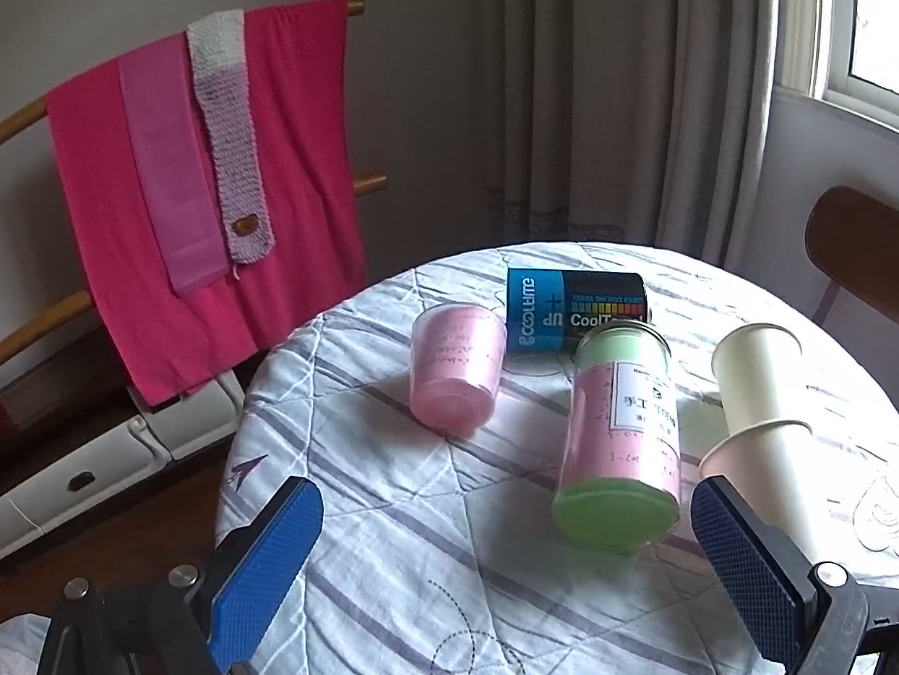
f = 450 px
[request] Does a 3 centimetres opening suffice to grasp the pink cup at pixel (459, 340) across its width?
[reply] no
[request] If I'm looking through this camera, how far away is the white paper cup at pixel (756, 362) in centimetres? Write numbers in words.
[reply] twenty-six centimetres
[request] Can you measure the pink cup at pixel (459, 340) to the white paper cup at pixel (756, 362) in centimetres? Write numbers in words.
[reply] twenty centimetres
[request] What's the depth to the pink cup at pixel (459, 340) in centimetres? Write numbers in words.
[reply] twenty-nine centimetres
